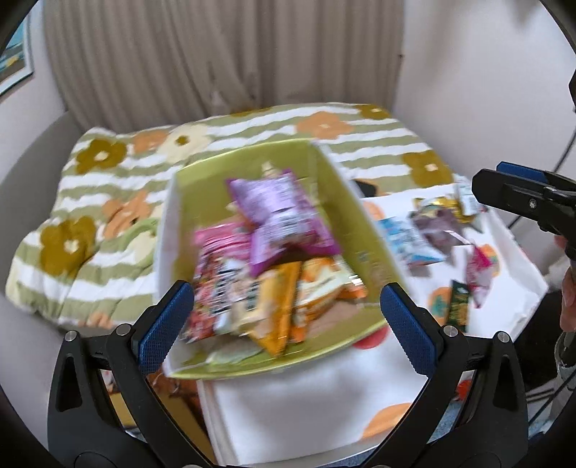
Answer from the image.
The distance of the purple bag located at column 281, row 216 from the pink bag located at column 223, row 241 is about 108 millimeters.
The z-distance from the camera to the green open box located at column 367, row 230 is 259 millimeters.
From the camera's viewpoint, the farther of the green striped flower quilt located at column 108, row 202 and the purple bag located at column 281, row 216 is the green striped flower quilt.
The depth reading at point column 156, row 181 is 787 millimeters.
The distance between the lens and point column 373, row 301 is 263 millimeters.
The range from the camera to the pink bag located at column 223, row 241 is 301 millimeters.
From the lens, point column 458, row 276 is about 325 millimeters away.
